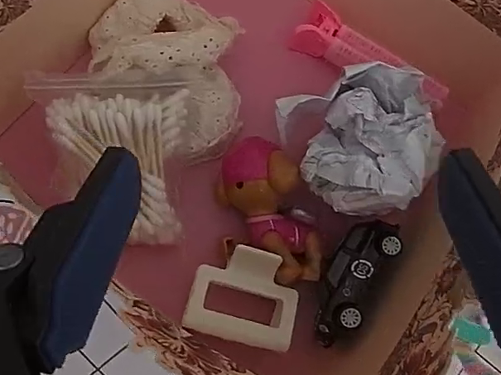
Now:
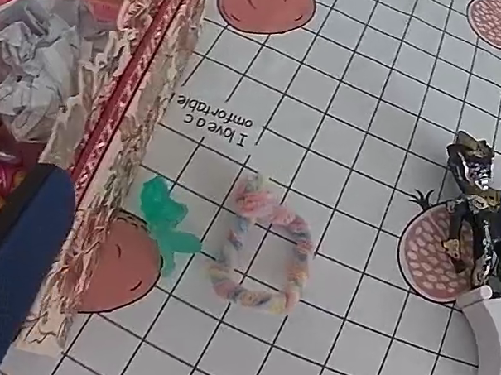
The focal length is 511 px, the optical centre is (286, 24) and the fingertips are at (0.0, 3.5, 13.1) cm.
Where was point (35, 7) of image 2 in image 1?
[389, 79]
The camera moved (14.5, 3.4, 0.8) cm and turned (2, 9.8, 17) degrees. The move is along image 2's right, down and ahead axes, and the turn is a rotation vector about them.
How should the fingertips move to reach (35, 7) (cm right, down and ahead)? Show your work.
In image 1: (389, 79)
Lens distortion: too large to triangulate
Estimated depth: about 24.4 cm
Right of the camera: about -13.1 cm
Down from the camera: about -0.9 cm
Offset = (right, down, depth) - fingertips = (-13.1, -0.9, 24.4) - (0.0, 3.5, 13.1) = (-13.1, -4.4, 11.3) cm
Between the fingers? no
